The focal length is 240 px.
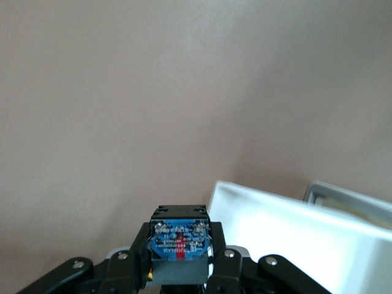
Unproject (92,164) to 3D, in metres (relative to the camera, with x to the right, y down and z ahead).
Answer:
(-0.130, 0.020, 0.292)

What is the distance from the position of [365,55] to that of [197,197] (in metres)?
0.284

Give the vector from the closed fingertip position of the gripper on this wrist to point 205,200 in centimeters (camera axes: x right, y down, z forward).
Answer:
(2.2, 0.8, 14.2)

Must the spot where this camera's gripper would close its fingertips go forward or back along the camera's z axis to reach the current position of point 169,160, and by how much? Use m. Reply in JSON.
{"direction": "forward", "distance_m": 0.134}

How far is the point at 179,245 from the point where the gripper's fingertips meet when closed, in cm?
2.6

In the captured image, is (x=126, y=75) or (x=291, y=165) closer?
(x=126, y=75)

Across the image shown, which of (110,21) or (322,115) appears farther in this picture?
(322,115)

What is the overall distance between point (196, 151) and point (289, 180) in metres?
0.130

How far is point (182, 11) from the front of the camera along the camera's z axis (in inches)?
11.16

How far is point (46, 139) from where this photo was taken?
0.286 m

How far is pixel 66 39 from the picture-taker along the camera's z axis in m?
0.278

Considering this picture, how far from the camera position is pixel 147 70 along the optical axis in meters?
0.287

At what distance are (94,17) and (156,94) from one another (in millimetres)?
115

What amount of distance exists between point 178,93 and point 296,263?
0.846 ft

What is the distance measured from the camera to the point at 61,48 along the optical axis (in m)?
0.278

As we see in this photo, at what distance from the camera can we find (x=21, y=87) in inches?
10.97

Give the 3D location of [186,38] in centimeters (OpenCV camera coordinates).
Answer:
(-1.4, -13.3, 28.7)

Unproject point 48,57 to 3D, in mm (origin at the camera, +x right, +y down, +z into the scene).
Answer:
(-176, -107, 278)

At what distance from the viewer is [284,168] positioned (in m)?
0.309

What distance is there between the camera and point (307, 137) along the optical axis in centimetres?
30.7

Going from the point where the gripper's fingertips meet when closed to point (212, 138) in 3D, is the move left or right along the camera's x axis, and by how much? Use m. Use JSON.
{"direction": "right", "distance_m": 0.029}

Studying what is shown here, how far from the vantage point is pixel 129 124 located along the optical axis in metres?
0.291

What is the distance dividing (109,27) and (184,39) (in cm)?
9.0

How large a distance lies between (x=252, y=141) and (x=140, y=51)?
6.97 inches
